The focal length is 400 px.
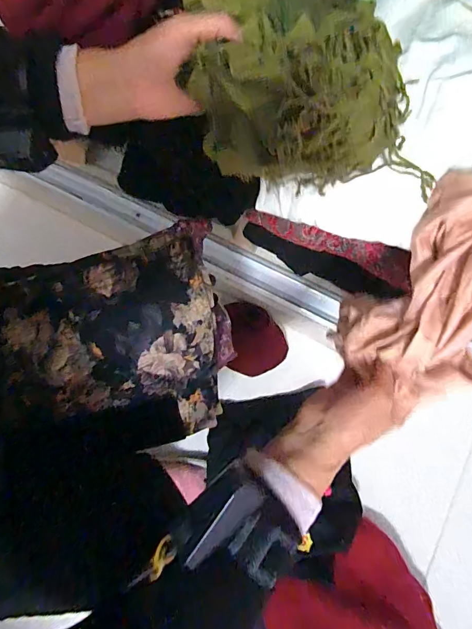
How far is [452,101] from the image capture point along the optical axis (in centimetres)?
33.9

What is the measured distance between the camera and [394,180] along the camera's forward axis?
35.1 cm

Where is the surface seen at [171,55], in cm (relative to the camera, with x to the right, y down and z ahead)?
(-4.8, -19.3, 27.4)

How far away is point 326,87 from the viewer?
0.257 m

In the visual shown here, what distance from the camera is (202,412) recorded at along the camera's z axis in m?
0.440

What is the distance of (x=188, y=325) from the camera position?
390mm

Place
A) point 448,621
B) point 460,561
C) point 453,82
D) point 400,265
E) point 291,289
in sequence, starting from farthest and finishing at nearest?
point 460,561 > point 448,621 > point 291,289 > point 400,265 > point 453,82

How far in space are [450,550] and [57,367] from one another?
997 mm

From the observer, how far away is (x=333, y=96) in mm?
259

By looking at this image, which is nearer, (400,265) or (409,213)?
(409,213)

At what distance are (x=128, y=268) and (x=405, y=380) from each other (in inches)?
10.58

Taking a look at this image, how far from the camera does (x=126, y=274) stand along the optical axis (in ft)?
1.232

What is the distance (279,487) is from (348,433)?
7.0 centimetres

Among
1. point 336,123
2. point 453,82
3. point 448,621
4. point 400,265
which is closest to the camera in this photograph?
point 336,123

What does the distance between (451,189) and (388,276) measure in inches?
7.29

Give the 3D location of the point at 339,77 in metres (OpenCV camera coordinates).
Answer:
(0.068, -0.158, 0.253)

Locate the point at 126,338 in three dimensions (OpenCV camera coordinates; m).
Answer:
(-0.103, 0.021, 0.374)

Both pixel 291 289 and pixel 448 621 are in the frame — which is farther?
pixel 448 621

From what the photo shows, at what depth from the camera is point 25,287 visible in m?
0.363

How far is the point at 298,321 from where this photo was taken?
826 millimetres

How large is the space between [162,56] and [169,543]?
13.93 inches

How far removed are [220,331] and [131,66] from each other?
0.969ft

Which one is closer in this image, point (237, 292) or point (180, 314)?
point (180, 314)
